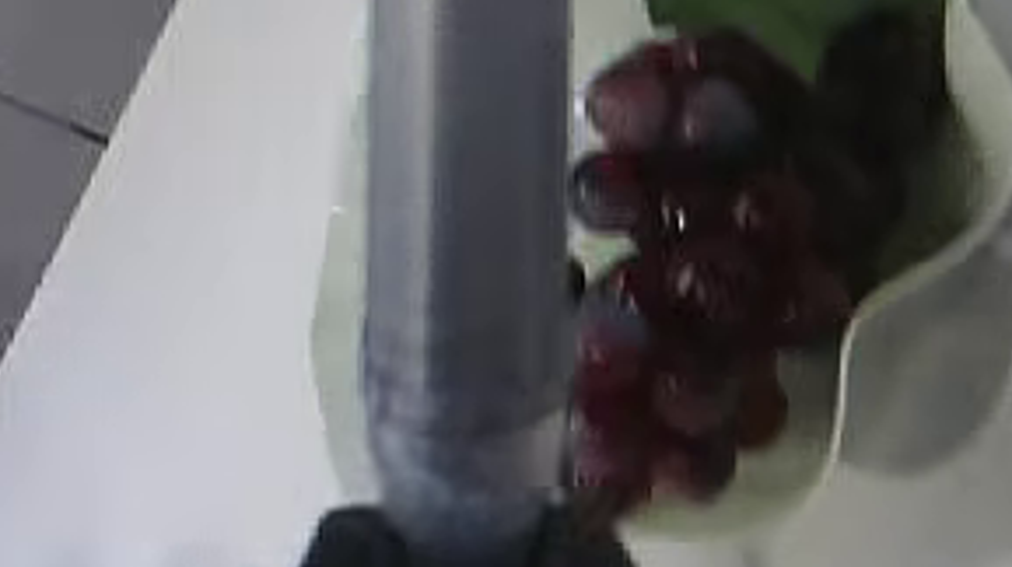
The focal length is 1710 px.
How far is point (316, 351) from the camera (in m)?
0.467
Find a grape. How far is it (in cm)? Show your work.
Position in the image: (628, 103)
Edge pixels: (630, 54), (630, 148)
Size in the image = 148 - 54 = 94 px
True size ≈ 2.1 cm
Depth = focal length × true size / size in the image = 1710 × 2.1 / 94 = 38.2 cm
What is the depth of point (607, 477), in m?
0.347
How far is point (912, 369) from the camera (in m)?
0.392
